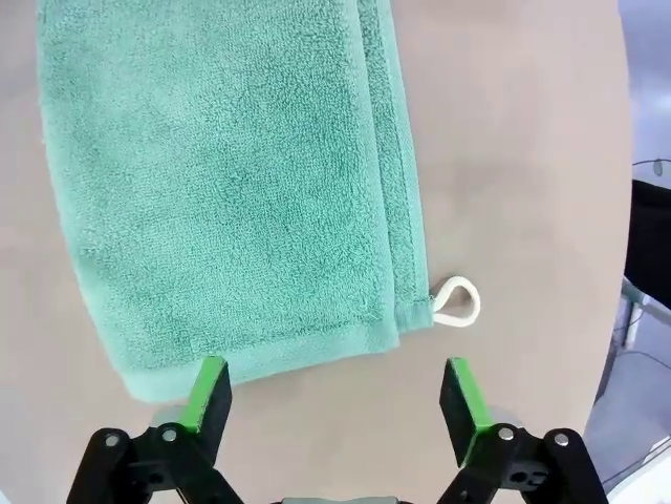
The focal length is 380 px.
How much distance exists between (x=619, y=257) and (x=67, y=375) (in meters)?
0.390

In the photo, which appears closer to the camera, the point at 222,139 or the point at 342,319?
the point at 222,139

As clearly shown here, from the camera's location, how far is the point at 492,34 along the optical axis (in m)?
0.167

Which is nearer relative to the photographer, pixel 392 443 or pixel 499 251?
pixel 499 251

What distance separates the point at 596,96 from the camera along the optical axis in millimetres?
185

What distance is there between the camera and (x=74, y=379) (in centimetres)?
19.4

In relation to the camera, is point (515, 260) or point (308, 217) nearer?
point (308, 217)

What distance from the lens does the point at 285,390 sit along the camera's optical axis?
0.701 ft

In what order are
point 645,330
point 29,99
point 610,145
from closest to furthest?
point 29,99, point 610,145, point 645,330

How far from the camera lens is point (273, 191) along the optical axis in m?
0.178

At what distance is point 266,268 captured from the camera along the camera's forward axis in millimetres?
189

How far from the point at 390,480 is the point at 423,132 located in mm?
242

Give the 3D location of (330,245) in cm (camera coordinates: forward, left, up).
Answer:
(18.9, 0.3, 0.8)

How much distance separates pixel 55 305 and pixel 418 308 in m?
0.214

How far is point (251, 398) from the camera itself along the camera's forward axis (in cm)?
21.3

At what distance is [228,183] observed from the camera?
173 millimetres

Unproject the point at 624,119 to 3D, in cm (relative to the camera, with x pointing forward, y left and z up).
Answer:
(19.2, -19.7, 9.7)

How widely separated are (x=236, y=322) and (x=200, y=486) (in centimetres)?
12.6

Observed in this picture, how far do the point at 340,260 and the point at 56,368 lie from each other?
19.6 centimetres

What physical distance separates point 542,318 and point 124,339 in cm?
26.2

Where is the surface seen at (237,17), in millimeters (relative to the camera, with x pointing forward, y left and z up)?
(150, 47, 116)

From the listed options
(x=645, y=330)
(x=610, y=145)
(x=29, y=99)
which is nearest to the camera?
(x=29, y=99)

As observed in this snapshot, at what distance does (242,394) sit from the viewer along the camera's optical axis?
21.1 cm
